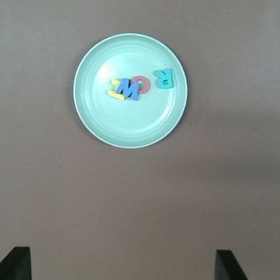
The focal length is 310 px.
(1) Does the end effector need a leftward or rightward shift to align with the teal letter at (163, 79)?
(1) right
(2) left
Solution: 1
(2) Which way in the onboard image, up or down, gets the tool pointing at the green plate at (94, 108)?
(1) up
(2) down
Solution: 1
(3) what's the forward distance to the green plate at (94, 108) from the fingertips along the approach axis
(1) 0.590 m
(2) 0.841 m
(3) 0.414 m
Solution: 3
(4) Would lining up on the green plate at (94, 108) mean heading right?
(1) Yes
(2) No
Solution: 2
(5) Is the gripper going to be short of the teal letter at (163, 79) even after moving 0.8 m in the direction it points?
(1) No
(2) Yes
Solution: 1
